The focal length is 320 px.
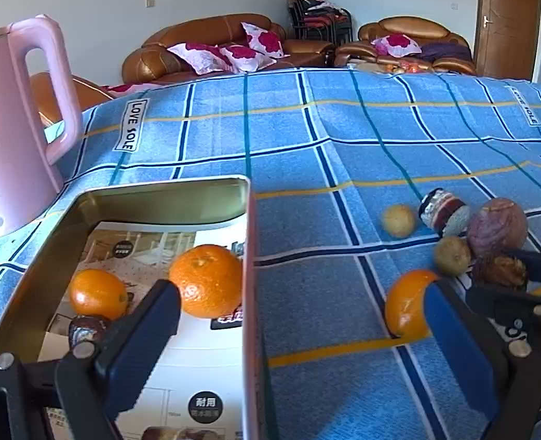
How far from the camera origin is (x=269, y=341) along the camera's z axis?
175 mm

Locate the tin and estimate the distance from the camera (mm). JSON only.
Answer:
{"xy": [247, 255], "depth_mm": 167}

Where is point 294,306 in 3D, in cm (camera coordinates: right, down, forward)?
(1.4, 5.4, 19.2)

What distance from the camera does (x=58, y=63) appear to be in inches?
9.90

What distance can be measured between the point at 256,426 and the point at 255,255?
13.4 cm

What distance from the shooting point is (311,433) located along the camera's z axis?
0.128m

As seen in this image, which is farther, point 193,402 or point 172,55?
point 172,55

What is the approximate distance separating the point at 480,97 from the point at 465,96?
33 mm

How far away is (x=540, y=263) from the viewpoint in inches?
5.19

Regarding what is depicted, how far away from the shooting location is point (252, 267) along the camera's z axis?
0.170 metres

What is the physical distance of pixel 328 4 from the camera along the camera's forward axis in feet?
10.692

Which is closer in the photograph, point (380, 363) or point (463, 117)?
point (380, 363)

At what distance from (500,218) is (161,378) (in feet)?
0.763

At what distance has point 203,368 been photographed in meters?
0.160

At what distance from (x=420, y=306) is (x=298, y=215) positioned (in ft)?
0.433

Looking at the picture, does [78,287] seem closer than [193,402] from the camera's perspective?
No

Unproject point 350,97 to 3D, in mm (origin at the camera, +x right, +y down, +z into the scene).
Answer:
(106, -165, 396)

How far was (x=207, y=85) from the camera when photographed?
1.361ft
